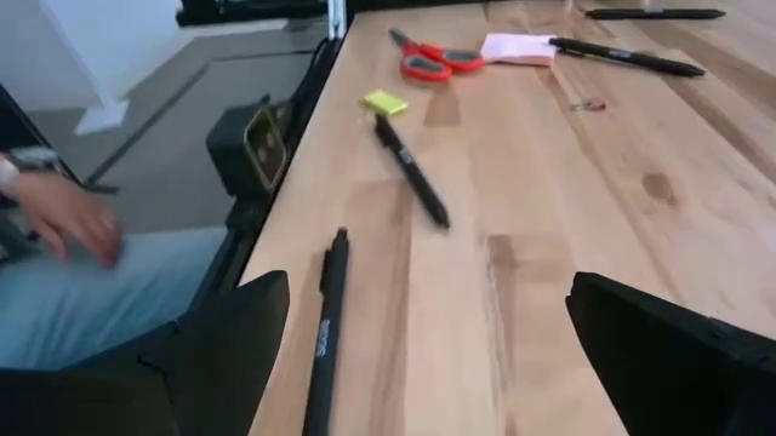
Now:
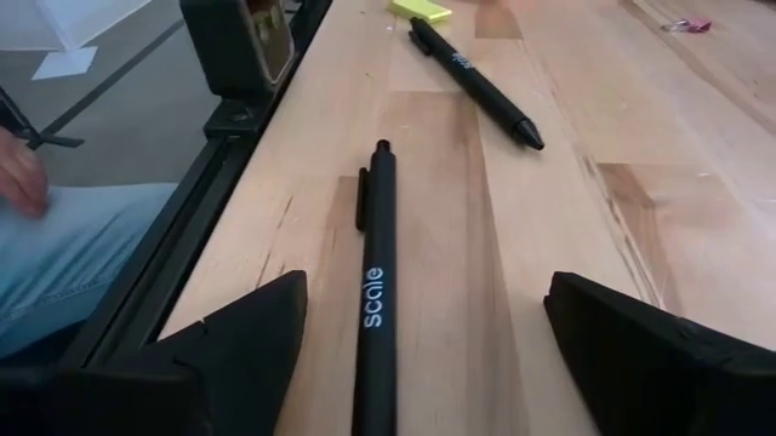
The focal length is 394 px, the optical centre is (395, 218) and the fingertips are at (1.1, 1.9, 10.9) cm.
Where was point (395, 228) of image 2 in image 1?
[343, 291]
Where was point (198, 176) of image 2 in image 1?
[223, 256]
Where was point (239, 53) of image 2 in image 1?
[245, 172]
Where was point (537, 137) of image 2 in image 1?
[446, 220]
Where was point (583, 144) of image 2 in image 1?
[482, 219]
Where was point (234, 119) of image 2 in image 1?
[245, 214]
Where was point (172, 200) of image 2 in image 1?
[210, 275]
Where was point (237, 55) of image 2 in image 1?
[245, 174]
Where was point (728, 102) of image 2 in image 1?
[597, 177]
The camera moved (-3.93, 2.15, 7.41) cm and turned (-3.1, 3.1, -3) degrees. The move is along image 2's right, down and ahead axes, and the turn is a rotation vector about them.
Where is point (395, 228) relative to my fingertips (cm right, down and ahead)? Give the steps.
In image 1: (343, 291)
Lens distortion: small
Corrected for the turn = (343, 291) rotated by (3.1, -3.1, 3) degrees = (318, 266)
Disparity in x = 318 - 395 = -77 px
Pixels from centre = 318 - 395 = -77 px
Depth = (focal length · move right - pixels from centre · move ahead) / disparity = (394 · (-3.93) - (-77) · 7.41) / (-77) = (-1548.42 - (-570.57)) / (-77) = -977.85 / (-77) = 12.7 cm
Right of the camera = (x - centre x) · depth / focal length = (395 - 395) · 12.7 / 394 = 0.0 cm
Down from the camera = (y - centre y) · depth / focal length = (228 - 218) · 12.7 / 394 = 0.3 cm
Offset = (right, down, depth) - fingertips = (0.0, 0.3, 12.7) - (1.1, 1.9, 10.9) = (-1.1, -1.6, 1.8) cm
Between the fingers? no
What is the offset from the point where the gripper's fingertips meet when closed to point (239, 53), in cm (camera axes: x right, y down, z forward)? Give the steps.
In image 1: (245, 172)
Lens distortion: small
Corrected for the turn = (245, 172) rotated by (3.1, -3.1, 3) degrees = (222, 140)
Disparity in y = 140 - 53 = 87 px
Pixels from centre = 140 - 218 = -78 px
Depth = (focal length · move down - pixels from centre · move ahead) / disparity = (394 · 2.15 - (-78) · 7.41) / 87 = (847.1 - (-577.98)) / 87 = 1425.08 / 87 = 16.4 cm
Right of the camera = (x - centre x) · depth / focal length = (239 - 395) · 16.4 / 394 = -6.5 cm
Down from the camera = (y - centre y) · depth / focal length = (53 - 218) · 16.4 / 394 = -6.9 cm
Offset = (right, down, depth) - fingertips = (-6.5, -6.9, 16.4) - (1.1, 1.9, 10.9) = (-7.6, -8.8, 5.5) cm
Between the fingers? no
